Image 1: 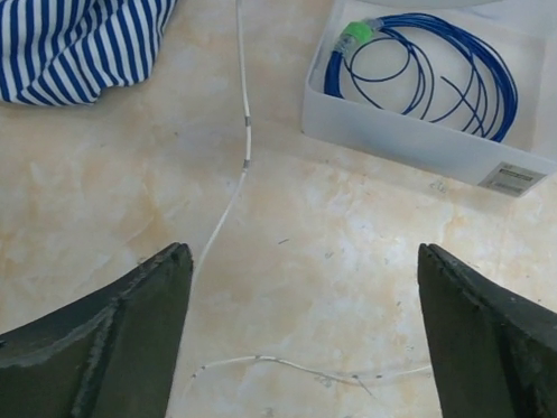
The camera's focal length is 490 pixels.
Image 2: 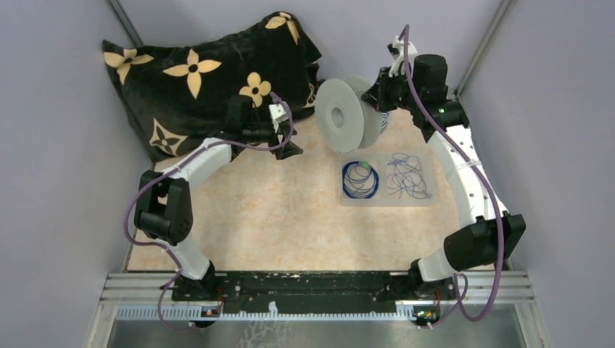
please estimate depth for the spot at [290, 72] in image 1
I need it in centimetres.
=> As far as I can tell, the spot at [290, 72] in image 1 is 37.0 cm from the camera.
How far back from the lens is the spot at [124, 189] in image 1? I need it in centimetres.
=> Seen from the camera, the spot at [124, 189] in image 1 lies at a depth of 33.8 cm.
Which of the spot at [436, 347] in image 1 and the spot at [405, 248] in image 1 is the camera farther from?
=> Of the spot at [436, 347] in image 1 and the spot at [405, 248] in image 1, the one farther from the camera is the spot at [405, 248] in image 1.
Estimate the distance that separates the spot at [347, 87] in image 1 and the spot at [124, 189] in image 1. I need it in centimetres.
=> The spot at [347, 87] in image 1 and the spot at [124, 189] in image 1 sit about 17.7 cm from each other.
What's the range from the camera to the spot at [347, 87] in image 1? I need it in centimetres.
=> The depth at the spot at [347, 87] in image 1 is 35.9 cm.
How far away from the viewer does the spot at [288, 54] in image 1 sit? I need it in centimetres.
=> Relative to the camera, the spot at [288, 54] in image 1 sits at a depth of 37.6 cm.
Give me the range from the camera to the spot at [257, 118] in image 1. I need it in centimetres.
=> The depth of the spot at [257, 118] in image 1 is 35.7 cm.
